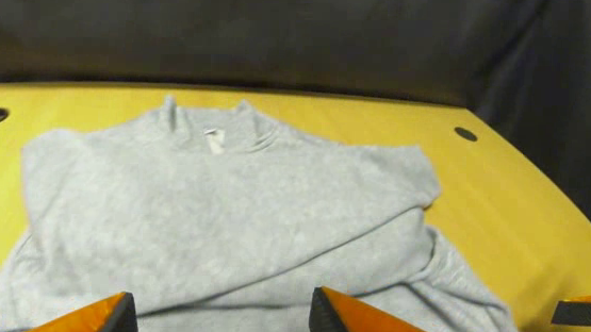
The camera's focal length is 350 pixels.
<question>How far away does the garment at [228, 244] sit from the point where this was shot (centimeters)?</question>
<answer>23.8 centimeters</answer>
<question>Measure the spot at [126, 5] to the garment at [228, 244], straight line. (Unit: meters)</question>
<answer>0.399 meters</answer>
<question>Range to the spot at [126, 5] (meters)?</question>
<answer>0.385 meters</answer>
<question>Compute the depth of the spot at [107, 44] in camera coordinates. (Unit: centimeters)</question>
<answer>41.4 centimeters</answer>
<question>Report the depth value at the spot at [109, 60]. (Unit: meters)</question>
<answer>0.431 meters</answer>
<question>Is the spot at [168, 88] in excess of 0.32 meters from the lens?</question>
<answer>Yes</answer>
